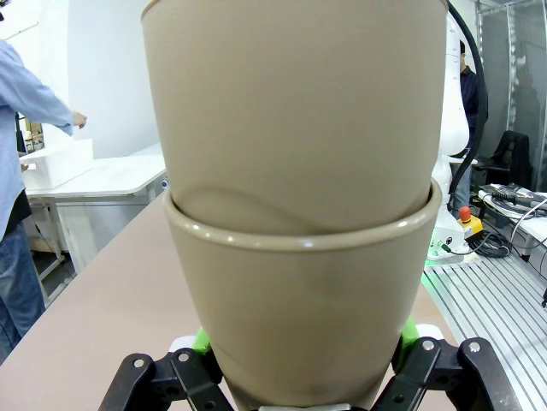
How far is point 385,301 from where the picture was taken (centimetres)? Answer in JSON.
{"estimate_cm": 7.4}
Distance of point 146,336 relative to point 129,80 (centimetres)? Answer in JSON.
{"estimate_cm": 258.3}
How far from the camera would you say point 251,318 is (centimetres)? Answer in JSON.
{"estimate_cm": 7.4}
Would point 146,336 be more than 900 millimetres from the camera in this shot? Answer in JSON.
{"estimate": false}
